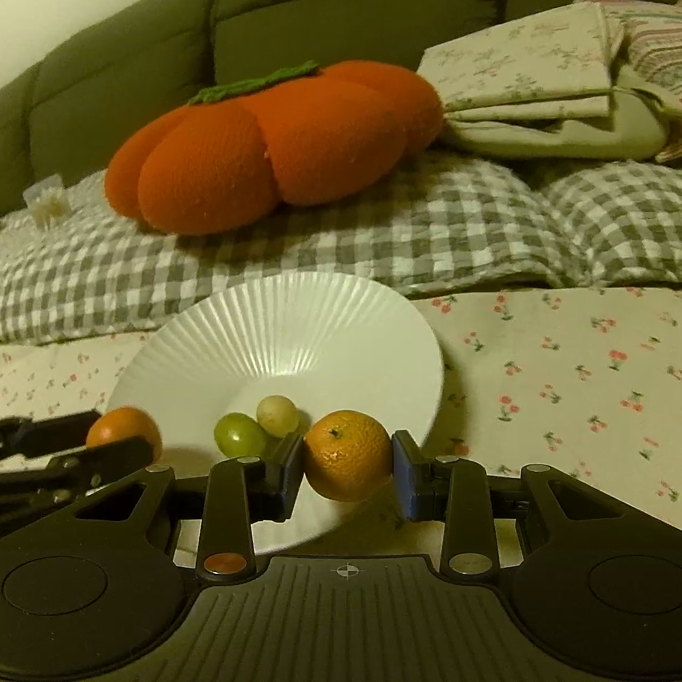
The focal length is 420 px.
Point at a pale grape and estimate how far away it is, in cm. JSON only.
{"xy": [277, 413], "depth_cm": 23.7}
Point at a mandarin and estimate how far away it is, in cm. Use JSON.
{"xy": [349, 446], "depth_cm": 12.7}
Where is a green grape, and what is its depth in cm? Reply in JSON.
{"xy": [239, 434], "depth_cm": 22.7}
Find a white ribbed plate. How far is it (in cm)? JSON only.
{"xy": [292, 322], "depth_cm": 30.0}
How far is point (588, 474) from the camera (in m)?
0.193
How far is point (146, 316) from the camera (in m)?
0.351
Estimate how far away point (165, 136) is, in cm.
33.3
